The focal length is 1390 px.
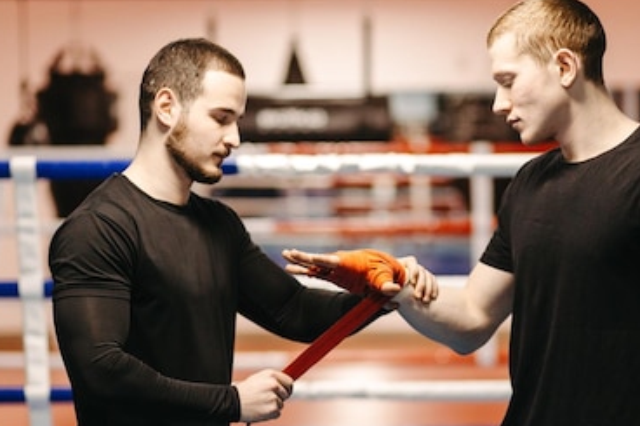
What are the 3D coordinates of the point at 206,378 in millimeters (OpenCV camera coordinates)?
(-185, 268, 2250)

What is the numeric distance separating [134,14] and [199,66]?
8456mm

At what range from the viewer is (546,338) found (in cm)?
215

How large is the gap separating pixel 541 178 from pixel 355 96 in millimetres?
6666

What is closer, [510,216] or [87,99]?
[510,216]

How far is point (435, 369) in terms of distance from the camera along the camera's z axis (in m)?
8.05

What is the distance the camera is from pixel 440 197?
1063cm

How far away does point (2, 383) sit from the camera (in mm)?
8076

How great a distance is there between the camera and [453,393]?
11.4 ft

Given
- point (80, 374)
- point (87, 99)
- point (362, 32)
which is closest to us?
point (80, 374)

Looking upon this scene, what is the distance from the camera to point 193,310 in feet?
7.33

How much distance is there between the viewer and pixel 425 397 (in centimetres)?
349

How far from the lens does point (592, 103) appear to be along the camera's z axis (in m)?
2.14

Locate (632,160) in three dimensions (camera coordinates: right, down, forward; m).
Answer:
(0.47, -0.08, 2.07)

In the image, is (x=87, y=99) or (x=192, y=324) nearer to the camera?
(x=192, y=324)

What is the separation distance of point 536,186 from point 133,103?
864 centimetres

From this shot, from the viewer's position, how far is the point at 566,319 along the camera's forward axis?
6.94 feet

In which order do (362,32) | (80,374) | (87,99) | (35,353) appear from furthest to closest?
(362,32) > (87,99) > (35,353) > (80,374)

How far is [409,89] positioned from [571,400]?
8.63 m

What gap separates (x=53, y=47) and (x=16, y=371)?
328 cm

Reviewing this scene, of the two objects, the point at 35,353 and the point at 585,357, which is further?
the point at 35,353

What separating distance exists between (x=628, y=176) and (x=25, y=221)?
181cm

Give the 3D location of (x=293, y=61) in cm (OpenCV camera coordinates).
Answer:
(-17, -98, 903)
